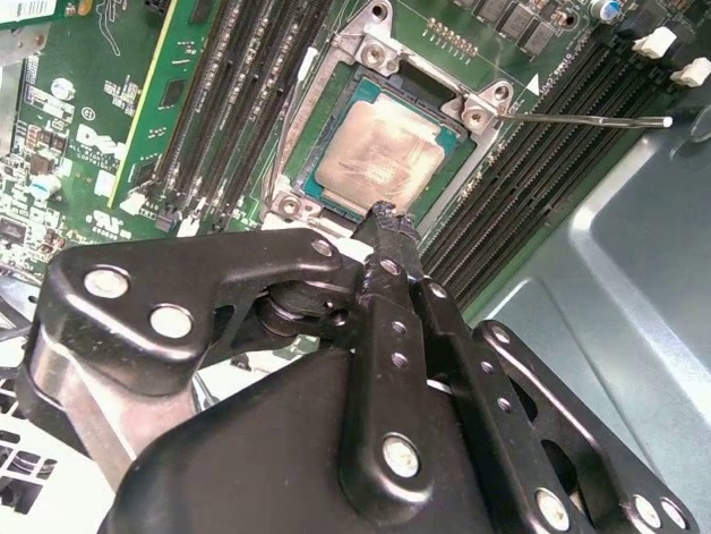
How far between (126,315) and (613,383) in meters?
0.16

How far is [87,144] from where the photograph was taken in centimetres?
18.4

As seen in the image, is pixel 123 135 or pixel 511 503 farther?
pixel 123 135

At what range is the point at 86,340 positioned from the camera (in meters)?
0.06

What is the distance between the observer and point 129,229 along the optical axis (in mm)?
207

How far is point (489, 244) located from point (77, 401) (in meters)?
0.18

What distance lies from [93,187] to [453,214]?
0.526 feet

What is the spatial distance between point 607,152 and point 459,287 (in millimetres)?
88

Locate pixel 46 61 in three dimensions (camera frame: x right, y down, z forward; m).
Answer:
(-0.116, -0.077, 0.165)

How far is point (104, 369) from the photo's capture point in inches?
2.54

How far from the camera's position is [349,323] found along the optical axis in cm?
10.2

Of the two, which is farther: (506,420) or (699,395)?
(699,395)

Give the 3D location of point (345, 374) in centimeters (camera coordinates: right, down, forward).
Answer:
(-0.2, 1.9, 8.1)

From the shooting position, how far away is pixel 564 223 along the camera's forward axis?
207mm

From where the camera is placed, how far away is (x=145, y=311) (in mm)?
67

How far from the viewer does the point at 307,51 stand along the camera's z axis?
0.538 ft

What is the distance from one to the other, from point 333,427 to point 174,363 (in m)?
0.03

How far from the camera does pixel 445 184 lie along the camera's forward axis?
0.20 meters

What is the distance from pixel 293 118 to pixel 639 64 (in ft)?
0.42

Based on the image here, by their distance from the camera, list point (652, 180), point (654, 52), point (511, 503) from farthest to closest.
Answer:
point (652, 180) > point (654, 52) > point (511, 503)

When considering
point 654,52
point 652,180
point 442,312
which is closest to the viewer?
point 442,312

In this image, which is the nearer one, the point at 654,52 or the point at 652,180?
the point at 654,52

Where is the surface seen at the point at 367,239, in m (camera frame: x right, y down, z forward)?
(0.004, -0.009, 0.151)
